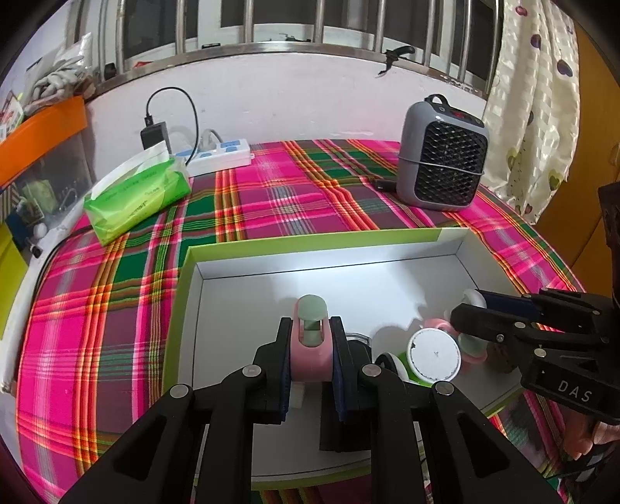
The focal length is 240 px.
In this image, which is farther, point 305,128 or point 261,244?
point 305,128

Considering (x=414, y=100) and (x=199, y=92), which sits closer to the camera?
(x=199, y=92)

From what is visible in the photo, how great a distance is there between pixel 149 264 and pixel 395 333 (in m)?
0.217

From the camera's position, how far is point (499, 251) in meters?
0.228

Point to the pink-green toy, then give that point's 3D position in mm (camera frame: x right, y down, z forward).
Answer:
[311,333], at (1, 32, 105)

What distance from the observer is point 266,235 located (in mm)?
220

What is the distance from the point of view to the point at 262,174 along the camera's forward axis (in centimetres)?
31.8

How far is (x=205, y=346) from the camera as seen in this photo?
0.139 meters

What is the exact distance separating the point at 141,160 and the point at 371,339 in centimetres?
31.1

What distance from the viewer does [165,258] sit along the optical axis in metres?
0.192

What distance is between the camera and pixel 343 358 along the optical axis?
85 millimetres

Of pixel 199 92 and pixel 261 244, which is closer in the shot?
pixel 261 244

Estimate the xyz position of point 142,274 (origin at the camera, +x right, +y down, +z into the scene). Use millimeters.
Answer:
(-153, 10, 179)

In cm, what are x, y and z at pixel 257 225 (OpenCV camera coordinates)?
(-5.1, -3.7, 23.0)

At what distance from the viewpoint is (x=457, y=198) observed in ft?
0.810

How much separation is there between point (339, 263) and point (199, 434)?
15.4 centimetres

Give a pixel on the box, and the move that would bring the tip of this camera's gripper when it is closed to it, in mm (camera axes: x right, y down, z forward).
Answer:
(186, 295), offset (-80, -14, 10)

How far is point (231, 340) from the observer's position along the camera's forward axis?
14.4cm
